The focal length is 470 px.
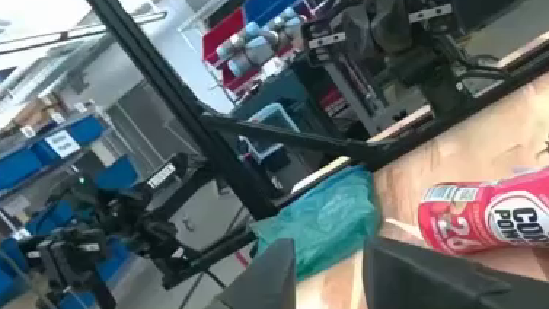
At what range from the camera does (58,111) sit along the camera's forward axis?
4015 millimetres

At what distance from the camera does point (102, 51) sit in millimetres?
5079

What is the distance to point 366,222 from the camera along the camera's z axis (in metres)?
0.57

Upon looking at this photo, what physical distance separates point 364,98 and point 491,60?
1.99m

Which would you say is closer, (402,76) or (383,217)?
(383,217)

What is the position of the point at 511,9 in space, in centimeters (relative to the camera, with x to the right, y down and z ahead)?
(216.8, -132.0, 430.1)

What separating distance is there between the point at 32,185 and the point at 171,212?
346.3cm

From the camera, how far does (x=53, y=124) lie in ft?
12.93

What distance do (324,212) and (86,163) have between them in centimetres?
405.8

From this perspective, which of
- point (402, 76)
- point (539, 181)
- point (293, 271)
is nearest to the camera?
point (293, 271)

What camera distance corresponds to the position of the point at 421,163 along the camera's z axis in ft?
2.20

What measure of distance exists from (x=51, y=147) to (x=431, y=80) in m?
3.69

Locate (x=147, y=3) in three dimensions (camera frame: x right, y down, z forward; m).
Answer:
(-1.324, -1.573, 5.025)

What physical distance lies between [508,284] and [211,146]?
2.497 ft

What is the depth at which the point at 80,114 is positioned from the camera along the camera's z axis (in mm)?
4126

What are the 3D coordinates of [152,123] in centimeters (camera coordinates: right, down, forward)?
(-128.2, -32.4, 500.0)

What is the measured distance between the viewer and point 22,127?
3.89 metres

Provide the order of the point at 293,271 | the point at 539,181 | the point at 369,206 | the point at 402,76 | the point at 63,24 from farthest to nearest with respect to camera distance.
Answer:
the point at 63,24 → the point at 402,76 → the point at 369,206 → the point at 539,181 → the point at 293,271

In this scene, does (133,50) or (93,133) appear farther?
(93,133)

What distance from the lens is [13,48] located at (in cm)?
440.8

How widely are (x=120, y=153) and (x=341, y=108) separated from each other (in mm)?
2789

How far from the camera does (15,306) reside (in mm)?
3559

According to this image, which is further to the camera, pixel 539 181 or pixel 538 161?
pixel 538 161
